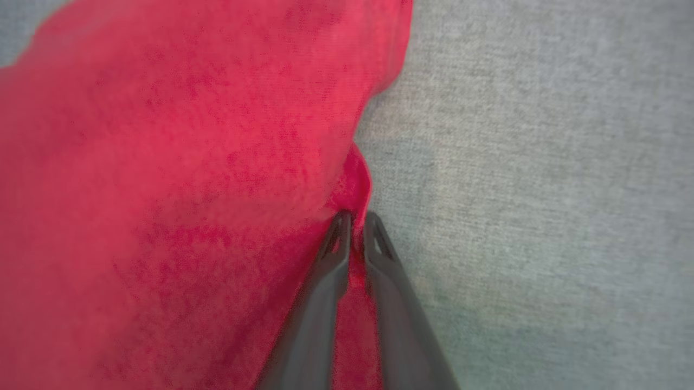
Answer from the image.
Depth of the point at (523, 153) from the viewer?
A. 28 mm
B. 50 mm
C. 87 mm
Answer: C
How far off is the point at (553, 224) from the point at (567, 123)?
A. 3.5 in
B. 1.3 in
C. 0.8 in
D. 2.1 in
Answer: B
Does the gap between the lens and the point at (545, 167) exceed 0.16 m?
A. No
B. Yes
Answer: A
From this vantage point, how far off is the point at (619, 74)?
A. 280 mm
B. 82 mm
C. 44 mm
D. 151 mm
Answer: B
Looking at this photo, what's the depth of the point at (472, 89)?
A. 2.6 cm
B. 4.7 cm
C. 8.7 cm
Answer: C
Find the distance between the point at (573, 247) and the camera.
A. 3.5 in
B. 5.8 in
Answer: A
